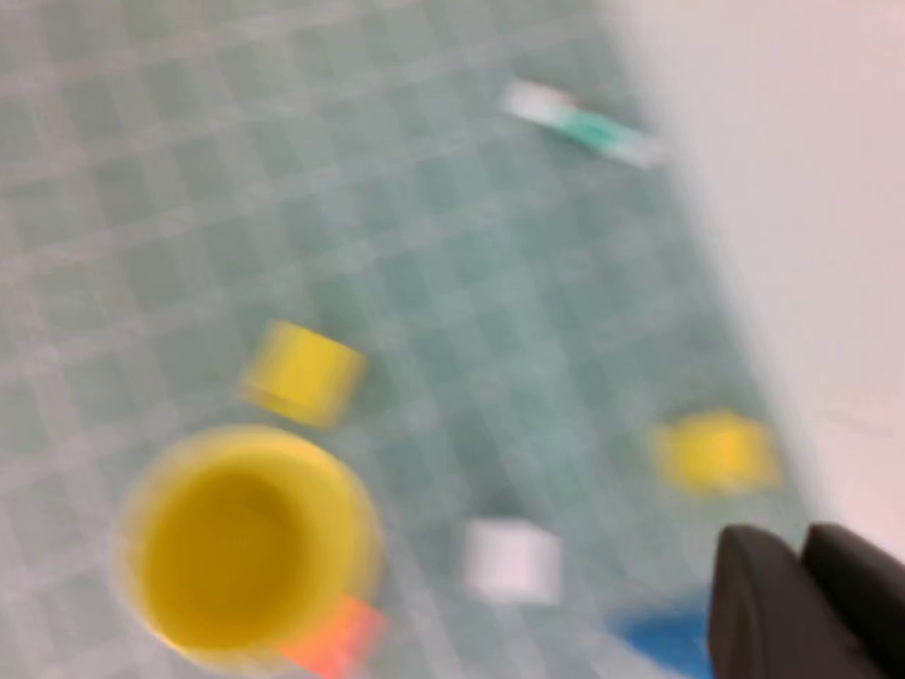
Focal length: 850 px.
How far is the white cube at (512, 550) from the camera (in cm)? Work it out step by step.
Real size ≈ 4.4 cm
Endpoints: (512, 519), (512, 603)
Apparent size = 603 - 519 = 84 px
Distance from the camera = focal length * real size / apparent size = 850 * 4.4 / 84 = 44.5 cm
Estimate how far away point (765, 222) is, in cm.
51.1
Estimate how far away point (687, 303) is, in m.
0.539
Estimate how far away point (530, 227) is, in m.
0.515
